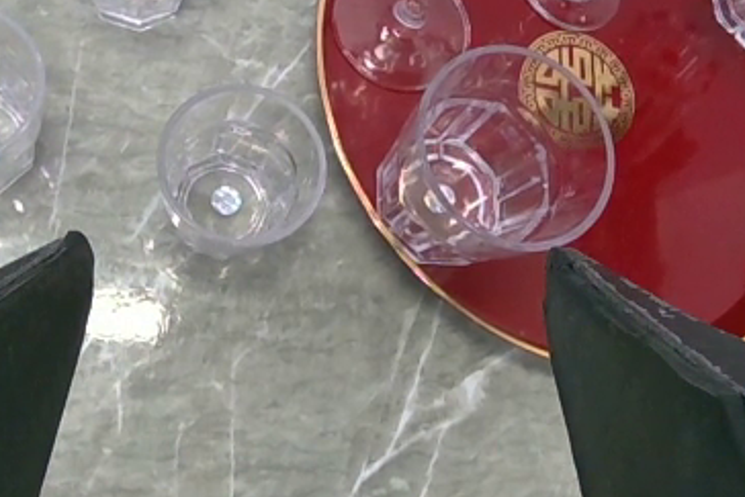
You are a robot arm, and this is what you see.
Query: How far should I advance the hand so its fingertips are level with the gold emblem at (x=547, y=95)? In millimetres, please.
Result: The remaining forward travel before the fingers are even with the gold emblem at (x=547, y=95) is 159 mm.
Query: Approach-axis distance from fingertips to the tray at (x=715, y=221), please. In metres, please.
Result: The forward offset of the tray at (x=715, y=221) from the gripper's fingertips along the gripper's axis is 0.174 m.
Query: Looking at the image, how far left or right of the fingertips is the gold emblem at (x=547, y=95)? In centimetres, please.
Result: I need to move sideways to line up with the gold emblem at (x=547, y=95), and the move is 8.8 cm to the right.
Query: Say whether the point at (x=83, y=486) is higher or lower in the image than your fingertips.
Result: In the image, the point at (x=83, y=486) appears lower than the fingertips.
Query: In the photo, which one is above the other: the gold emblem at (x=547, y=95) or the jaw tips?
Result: In the photo, the gold emblem at (x=547, y=95) is above the jaw tips.
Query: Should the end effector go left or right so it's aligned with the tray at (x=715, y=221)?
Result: In this image, the tray at (x=715, y=221) sits on the gripper's right.
